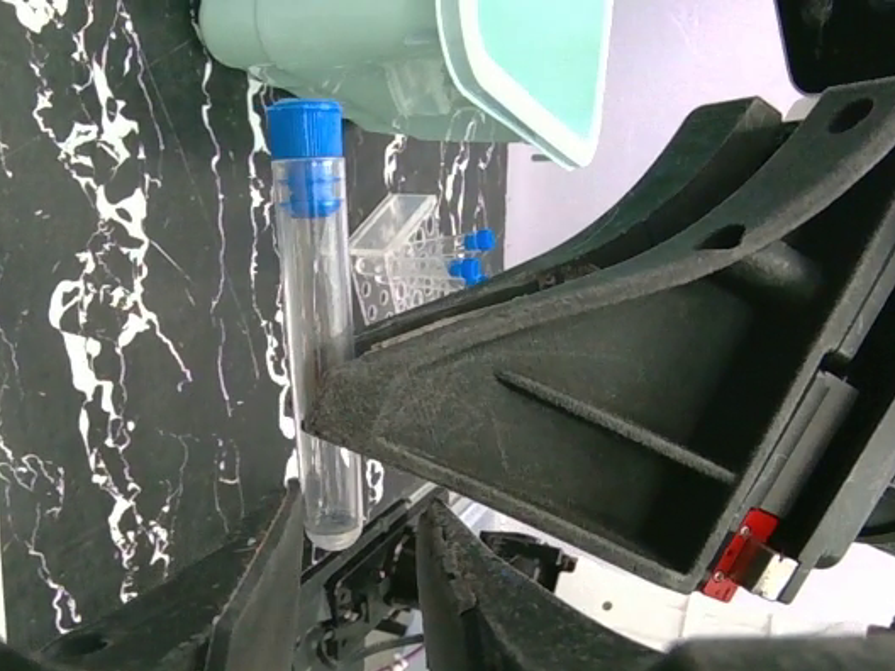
<question>If the blue cap at pixel (307, 122) were pushed directly toward the centre of the photo, which way would it move in the image, left or right?</question>
<answer>right</answer>
<question>To get the blue cap at pixel (307, 122) out of the picture by the longest sideways route, do I slide it left or right?</question>
<answer>right</answer>
